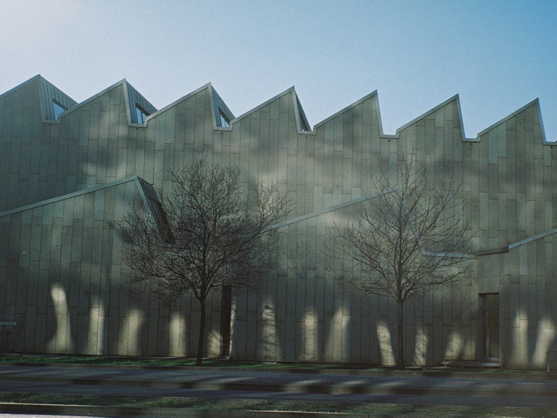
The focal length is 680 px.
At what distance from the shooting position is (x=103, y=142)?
36.8 meters

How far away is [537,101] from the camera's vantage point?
3796 cm

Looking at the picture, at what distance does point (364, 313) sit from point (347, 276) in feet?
5.74

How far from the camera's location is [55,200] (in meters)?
30.3

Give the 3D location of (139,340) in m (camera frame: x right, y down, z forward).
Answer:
(-6.33, 5.95, 30.91)

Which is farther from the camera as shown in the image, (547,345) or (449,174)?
(449,174)

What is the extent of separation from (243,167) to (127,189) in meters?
8.02

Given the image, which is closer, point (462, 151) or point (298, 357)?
point (298, 357)

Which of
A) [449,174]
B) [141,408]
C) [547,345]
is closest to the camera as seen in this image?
[141,408]

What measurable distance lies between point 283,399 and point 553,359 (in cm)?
1714

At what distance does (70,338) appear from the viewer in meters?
30.0

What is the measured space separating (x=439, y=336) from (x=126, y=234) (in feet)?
48.4

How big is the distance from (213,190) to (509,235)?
17945mm

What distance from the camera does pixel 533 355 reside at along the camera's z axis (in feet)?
92.0

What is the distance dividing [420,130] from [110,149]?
17073 millimetres

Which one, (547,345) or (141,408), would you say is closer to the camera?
(141,408)

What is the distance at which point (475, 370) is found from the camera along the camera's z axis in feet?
92.1

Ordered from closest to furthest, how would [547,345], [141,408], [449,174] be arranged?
1. [141,408]
2. [547,345]
3. [449,174]

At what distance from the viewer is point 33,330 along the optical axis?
2979 cm

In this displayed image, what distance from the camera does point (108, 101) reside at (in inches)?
1457

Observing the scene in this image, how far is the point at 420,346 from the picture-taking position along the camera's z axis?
99.4 ft

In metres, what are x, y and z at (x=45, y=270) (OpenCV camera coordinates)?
(-10.30, 2.72, 30.11)

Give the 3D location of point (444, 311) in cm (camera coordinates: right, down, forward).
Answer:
(753, 466, 3089)
